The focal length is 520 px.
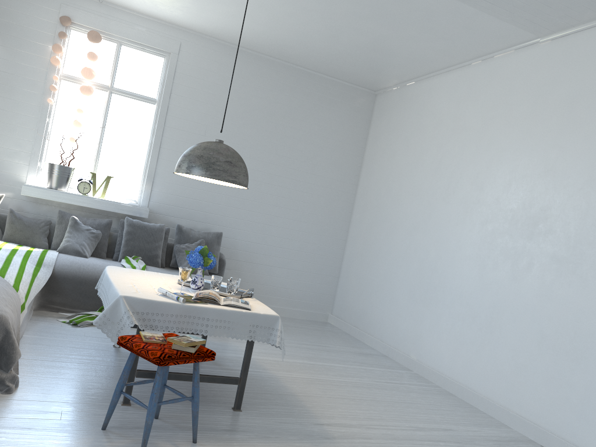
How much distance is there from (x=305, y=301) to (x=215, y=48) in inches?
154

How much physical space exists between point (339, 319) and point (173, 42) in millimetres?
4562

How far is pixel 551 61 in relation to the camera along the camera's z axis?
495 cm

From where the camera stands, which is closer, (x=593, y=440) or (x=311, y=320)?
(x=593, y=440)

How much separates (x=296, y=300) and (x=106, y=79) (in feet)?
13.4

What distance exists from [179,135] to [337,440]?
4846 mm

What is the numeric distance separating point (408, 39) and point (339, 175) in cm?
260

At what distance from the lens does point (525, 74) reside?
206 inches

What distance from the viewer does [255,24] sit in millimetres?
6281

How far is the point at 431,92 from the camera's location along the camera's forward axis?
6.70m

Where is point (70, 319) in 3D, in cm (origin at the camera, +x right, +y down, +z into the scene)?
(-223, 85, 505)

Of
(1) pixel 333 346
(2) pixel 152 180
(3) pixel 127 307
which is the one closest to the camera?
(3) pixel 127 307

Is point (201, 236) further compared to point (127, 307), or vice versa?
point (201, 236)

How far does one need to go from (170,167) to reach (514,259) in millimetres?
4490

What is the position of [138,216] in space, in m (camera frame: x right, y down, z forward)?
(-2.14, -0.22, 6.92)

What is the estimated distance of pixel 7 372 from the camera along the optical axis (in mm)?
3248

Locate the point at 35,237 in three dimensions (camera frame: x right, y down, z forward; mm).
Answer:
(-3059, 57, 6008)

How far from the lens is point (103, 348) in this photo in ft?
14.7

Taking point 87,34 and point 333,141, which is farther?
point 333,141

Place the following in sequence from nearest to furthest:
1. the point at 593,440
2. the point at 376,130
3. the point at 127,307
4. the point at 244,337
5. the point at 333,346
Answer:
the point at 127,307
the point at 244,337
the point at 593,440
the point at 333,346
the point at 376,130

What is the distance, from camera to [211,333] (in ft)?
11.4

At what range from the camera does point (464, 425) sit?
14.4ft

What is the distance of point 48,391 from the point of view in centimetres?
335
